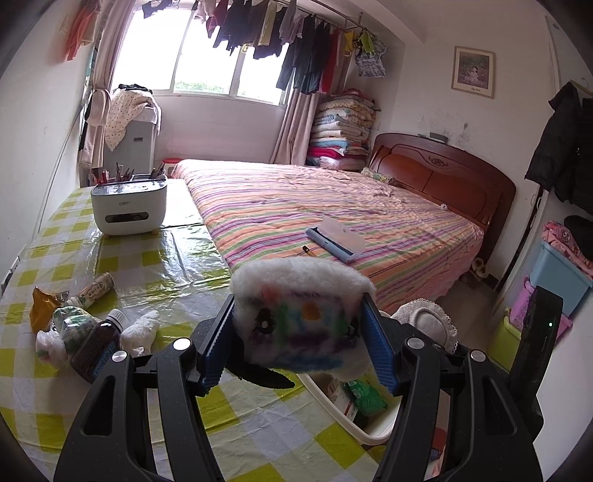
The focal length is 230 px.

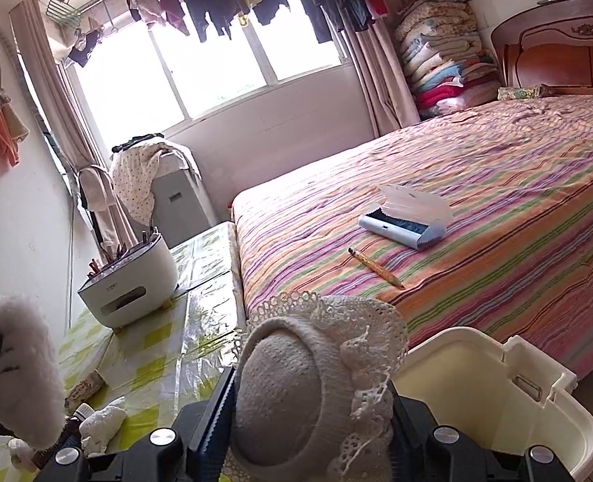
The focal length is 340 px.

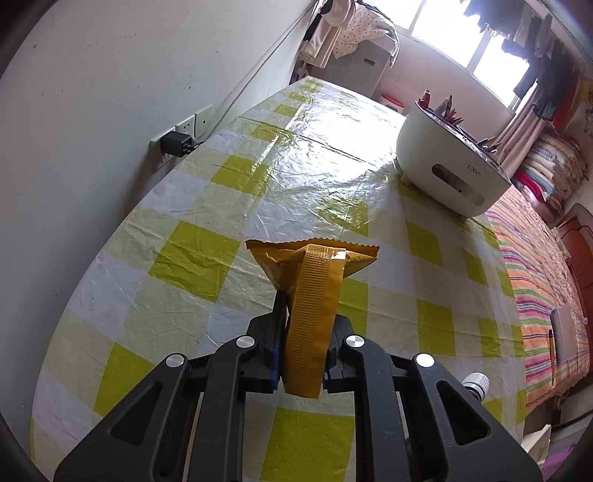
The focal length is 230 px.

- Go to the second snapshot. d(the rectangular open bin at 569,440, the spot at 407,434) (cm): 18.0
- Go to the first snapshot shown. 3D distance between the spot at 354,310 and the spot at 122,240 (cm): 55.2
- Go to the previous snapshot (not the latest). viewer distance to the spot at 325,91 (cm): 275.2
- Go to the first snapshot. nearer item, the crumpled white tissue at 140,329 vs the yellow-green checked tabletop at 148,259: crumpled white tissue
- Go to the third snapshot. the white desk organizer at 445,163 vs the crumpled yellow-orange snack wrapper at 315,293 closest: crumpled yellow-orange snack wrapper
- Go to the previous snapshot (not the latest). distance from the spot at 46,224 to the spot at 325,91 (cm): 238.6
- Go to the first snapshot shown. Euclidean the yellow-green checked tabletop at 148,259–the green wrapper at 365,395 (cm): 50.0
